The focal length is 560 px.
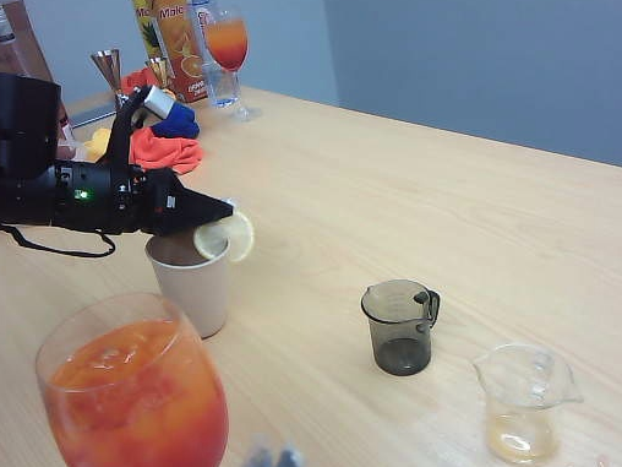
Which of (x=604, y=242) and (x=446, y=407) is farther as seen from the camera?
(x=604, y=242)

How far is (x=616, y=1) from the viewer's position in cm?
136.7

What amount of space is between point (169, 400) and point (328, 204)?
0.531m

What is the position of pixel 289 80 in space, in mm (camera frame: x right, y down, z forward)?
(-80, -577, 2115)

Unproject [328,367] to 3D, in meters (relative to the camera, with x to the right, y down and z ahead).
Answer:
(0.016, 0.118, 0.488)

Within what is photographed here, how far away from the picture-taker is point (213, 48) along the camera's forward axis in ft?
3.369

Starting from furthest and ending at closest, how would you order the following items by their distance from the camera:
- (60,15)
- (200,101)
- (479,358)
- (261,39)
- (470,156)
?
(261,39) > (60,15) > (200,101) > (470,156) > (479,358)

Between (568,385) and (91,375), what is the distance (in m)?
0.351

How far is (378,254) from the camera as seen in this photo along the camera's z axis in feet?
2.057

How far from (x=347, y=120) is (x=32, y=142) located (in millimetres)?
658

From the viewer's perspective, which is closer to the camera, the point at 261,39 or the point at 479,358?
the point at 479,358

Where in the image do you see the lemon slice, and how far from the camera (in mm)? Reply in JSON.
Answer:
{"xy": [230, 237], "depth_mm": 536}

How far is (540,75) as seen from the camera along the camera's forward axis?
1.601 meters

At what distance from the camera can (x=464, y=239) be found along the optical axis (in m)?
0.623

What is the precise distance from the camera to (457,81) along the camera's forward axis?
182.6cm

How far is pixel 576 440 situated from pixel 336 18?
1955 millimetres

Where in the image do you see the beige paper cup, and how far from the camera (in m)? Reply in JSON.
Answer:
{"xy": [190, 289], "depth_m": 0.518}

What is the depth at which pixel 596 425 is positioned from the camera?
0.392 m

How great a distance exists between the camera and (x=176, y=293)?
0.519 meters
